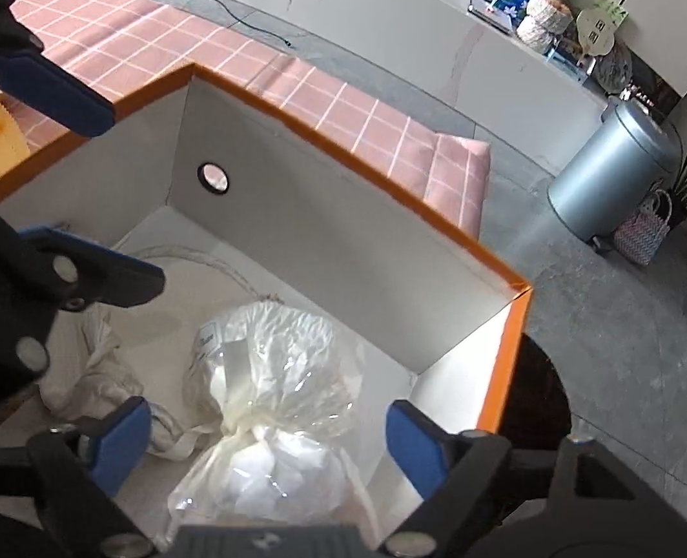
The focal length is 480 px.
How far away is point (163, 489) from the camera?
21.3cm

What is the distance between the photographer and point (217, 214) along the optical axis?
0.299 m

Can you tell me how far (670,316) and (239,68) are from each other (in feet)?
5.170

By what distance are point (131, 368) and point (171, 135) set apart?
0.437 feet

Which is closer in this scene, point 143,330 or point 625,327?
point 143,330

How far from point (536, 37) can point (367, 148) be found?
46.12 inches

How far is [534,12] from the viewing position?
47.97 inches

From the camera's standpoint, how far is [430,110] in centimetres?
138.7

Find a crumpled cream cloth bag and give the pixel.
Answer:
(90, 374)

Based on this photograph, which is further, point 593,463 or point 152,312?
point 152,312

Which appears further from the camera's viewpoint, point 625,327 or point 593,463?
point 625,327

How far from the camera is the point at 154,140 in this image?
24.3cm

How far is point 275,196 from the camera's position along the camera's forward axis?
27.0 cm

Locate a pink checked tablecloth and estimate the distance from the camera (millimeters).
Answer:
[123, 26], 419 millimeters

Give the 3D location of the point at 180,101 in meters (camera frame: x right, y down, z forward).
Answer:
(-0.086, -0.097, 0.240)

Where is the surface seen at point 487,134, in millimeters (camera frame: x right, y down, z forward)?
(464, -450, 1438)

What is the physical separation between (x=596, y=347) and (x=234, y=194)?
112.0 cm

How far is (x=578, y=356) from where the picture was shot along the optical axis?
3.480 feet

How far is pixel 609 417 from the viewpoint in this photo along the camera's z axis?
1002mm
